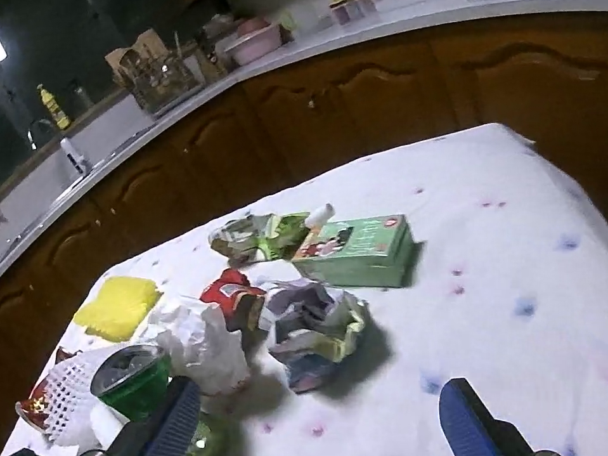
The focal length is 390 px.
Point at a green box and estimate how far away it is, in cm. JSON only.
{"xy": [366, 250], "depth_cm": 28.1}
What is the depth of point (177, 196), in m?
1.37
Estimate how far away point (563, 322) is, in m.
0.19
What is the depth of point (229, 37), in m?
1.69
